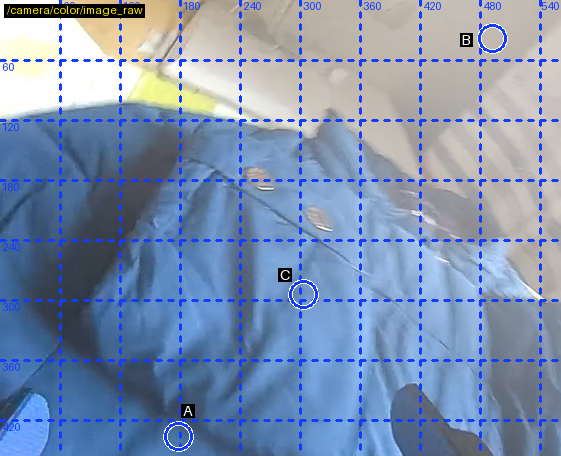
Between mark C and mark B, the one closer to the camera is mark C.
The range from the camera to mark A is 5.1 inches.
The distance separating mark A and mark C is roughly 2.8 inches.
